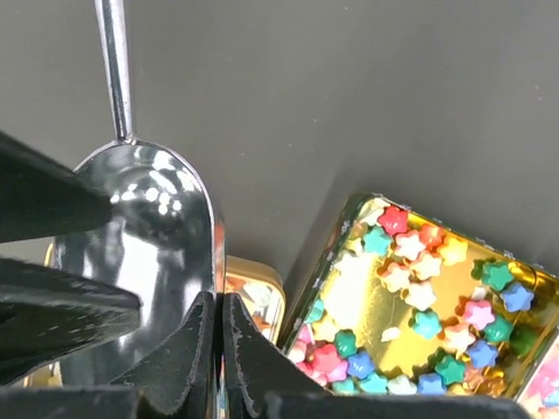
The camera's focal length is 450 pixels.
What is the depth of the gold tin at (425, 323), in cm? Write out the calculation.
Physical size ≈ 17.9 cm
Opposite edges: (313, 272), (528, 371)
Size in the image = sqrt((528 - 313)^2 + (371 - 272)^2) = 237 px
Distance = focal length * physical size / size in the image = 450 * 17.9 / 237 = 34.0 cm
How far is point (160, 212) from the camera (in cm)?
14.7
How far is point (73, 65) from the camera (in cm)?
36.3
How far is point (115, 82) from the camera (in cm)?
13.1
